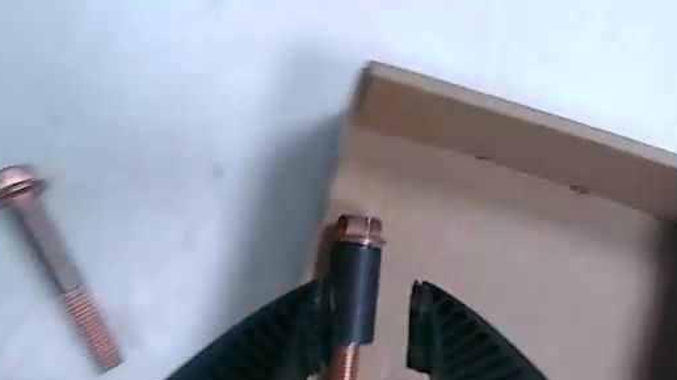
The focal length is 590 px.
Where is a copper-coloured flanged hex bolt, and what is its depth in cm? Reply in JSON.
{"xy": [13, 185], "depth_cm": 18.9}
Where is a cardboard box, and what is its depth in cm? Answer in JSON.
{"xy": [619, 257], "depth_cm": 21.9}
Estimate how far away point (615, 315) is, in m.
0.216
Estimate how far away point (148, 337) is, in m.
0.193
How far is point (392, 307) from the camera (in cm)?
20.3
